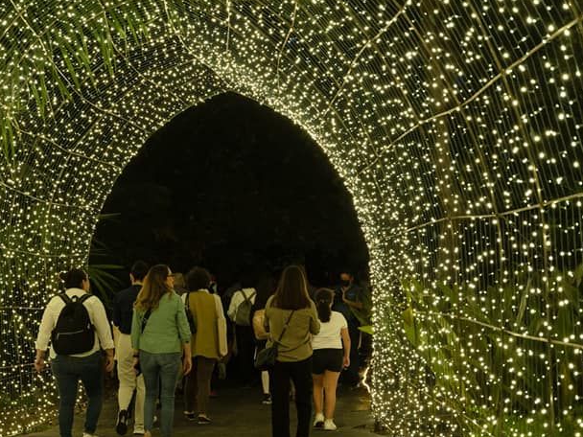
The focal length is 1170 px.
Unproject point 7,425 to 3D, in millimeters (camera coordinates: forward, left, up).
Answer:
(11860, 2855, -2085)

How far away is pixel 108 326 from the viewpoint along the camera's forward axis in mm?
10186

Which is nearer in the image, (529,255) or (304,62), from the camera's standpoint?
(529,255)

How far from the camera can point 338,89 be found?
1095 cm

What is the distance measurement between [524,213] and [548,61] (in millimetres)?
1070

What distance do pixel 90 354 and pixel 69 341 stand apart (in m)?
0.27

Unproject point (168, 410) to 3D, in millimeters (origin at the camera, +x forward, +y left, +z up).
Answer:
(9830, 1028, -1604)

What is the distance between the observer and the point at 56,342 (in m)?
9.98

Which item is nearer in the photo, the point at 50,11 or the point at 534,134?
the point at 534,134

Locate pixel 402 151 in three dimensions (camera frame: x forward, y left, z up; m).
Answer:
(9.43, -0.89, 0.54)

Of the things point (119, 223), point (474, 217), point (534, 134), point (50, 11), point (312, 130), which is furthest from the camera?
point (119, 223)

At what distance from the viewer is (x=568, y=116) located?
17.3 feet

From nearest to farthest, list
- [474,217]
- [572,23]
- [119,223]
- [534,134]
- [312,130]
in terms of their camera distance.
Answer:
1. [572,23]
2. [534,134]
3. [474,217]
4. [312,130]
5. [119,223]

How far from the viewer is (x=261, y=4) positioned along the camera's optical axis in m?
11.5

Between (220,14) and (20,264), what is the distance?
11.4ft

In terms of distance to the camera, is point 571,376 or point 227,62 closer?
point 571,376

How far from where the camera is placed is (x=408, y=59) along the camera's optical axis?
8306 mm

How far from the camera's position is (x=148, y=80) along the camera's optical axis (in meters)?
15.0

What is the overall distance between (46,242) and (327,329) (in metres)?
4.16

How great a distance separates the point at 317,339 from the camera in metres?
11.5

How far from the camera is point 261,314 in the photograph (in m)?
12.8

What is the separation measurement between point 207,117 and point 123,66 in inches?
409

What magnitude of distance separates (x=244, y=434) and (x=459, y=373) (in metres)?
4.57
